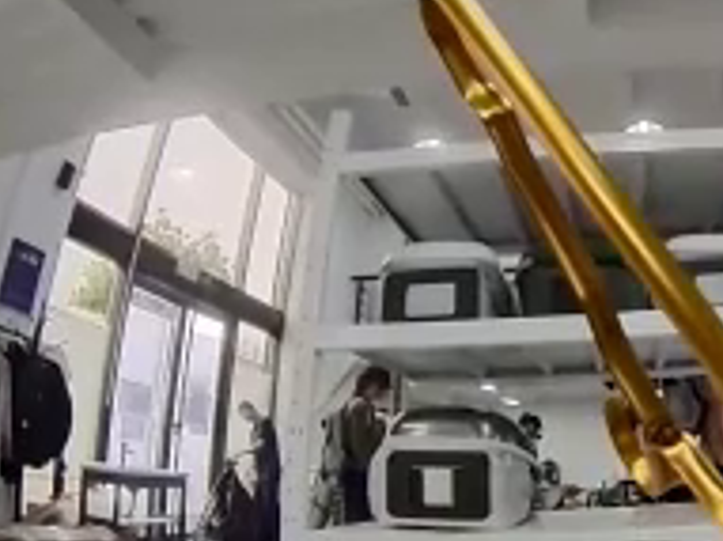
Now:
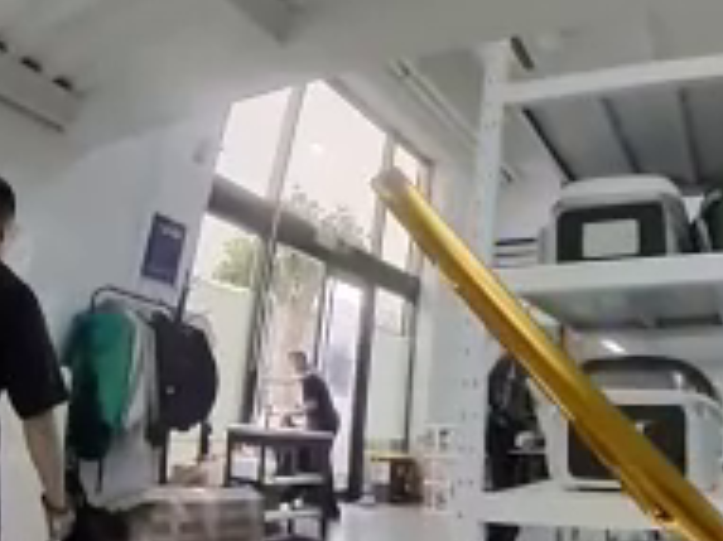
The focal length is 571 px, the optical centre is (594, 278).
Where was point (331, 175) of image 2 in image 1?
[197, 201]
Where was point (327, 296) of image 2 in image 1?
[186, 329]
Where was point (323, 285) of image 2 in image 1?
[183, 318]
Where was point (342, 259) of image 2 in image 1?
[203, 290]
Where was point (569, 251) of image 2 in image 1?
[393, 312]
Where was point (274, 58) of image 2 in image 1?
[141, 92]
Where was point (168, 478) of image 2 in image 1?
[23, 516]
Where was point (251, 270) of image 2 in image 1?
[109, 300]
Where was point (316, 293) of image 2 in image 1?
[175, 325]
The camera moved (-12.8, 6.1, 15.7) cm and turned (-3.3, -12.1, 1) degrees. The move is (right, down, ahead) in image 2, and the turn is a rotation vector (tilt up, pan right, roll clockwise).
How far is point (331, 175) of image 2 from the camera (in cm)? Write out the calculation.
In image 1: (197, 201)
Lens distortion: too large to triangulate
Estimated depth: about 503.3 cm
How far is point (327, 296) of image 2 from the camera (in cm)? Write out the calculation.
In image 1: (186, 329)
Lens distortion: too large to triangulate
Estimated depth: about 478.5 cm
